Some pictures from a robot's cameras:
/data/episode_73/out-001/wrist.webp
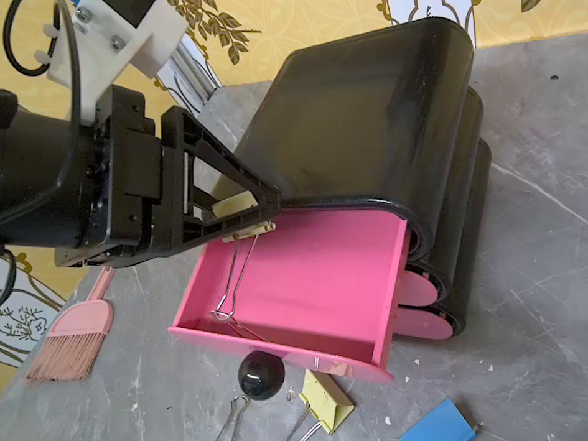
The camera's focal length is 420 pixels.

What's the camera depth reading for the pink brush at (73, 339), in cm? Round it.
61cm
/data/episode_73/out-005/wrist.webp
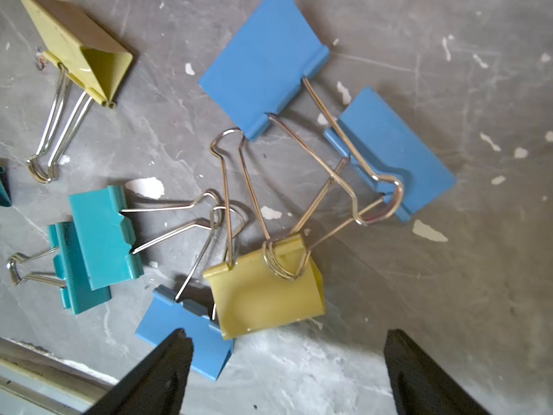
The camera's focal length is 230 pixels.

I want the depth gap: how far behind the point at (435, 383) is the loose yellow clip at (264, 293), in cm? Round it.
4cm
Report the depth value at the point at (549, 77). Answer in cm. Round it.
10cm
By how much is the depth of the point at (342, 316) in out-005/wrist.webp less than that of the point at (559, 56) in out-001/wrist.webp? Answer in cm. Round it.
40cm
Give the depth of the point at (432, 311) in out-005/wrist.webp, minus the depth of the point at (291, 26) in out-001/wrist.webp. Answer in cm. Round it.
-65cm
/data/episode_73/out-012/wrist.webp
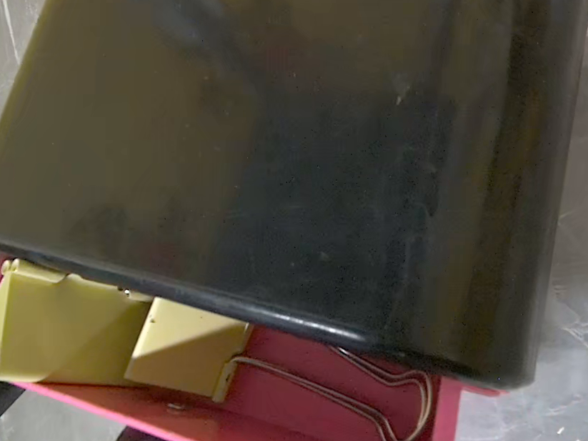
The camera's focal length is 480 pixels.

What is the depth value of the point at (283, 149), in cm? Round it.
12cm
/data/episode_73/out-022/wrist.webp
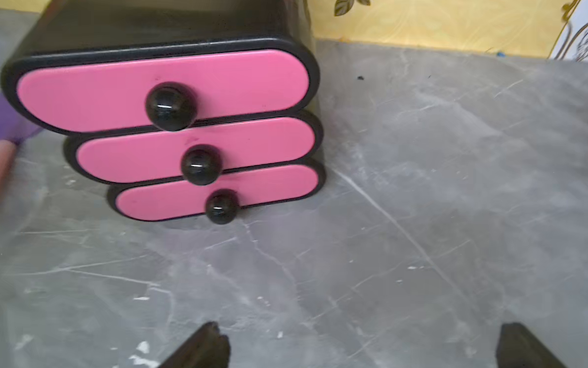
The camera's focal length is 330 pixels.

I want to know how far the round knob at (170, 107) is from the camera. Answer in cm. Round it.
23cm
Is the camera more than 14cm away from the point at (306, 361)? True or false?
True
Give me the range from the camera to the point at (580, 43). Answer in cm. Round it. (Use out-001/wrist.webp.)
52cm
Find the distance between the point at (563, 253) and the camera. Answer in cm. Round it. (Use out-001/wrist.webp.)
37cm
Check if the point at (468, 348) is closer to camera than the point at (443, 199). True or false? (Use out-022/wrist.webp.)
True
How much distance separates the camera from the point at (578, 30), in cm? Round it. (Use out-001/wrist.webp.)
55cm
